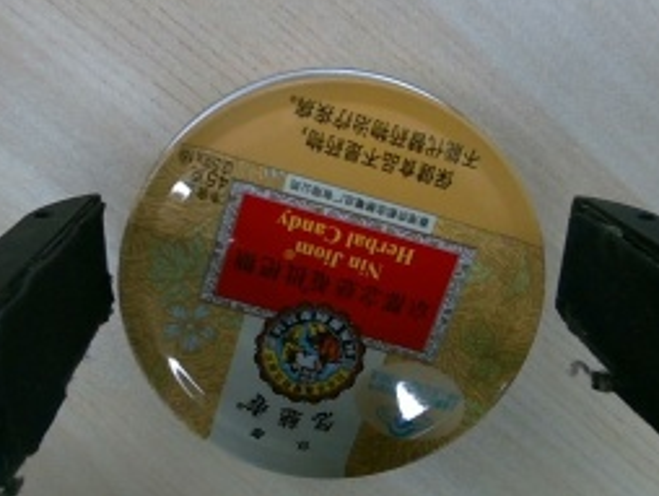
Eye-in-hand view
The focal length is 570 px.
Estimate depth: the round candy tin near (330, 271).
Approx. 9.1 centimetres.
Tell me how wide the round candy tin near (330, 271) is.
Approx. 6.8 centimetres.
